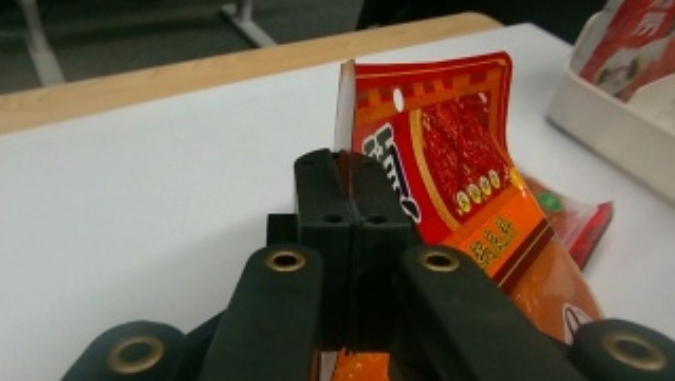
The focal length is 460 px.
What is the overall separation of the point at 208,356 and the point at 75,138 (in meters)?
0.299

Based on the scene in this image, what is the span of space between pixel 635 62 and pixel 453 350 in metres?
0.417

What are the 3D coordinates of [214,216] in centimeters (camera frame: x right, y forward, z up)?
(-7.6, 27.7, -1.6)

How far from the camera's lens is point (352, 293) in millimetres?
91

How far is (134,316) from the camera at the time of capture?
22.0cm

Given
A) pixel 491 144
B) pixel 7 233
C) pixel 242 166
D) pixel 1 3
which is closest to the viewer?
pixel 491 144

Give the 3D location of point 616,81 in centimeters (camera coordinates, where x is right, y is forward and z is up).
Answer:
(22.9, 39.8, 8.9)

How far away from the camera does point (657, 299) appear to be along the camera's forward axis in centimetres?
30.5

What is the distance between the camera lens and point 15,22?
158.2 centimetres

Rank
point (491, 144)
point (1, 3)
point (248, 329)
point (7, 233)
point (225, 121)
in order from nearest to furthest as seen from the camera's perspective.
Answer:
point (248, 329) → point (491, 144) → point (7, 233) → point (225, 121) → point (1, 3)

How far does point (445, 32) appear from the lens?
1.888 ft

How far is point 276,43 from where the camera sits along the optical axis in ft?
6.006

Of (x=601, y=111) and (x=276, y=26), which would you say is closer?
(x=601, y=111)

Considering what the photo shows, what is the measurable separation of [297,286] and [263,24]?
6.615 ft

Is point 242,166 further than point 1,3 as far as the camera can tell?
No

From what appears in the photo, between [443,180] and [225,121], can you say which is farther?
[225,121]

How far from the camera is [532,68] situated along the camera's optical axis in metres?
0.526

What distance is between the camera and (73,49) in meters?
1.534

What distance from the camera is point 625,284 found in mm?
309

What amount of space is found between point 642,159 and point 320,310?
400mm

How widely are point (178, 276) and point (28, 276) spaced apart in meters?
0.075

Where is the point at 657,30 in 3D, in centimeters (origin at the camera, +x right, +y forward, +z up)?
(24.5, 37.5, 12.3)
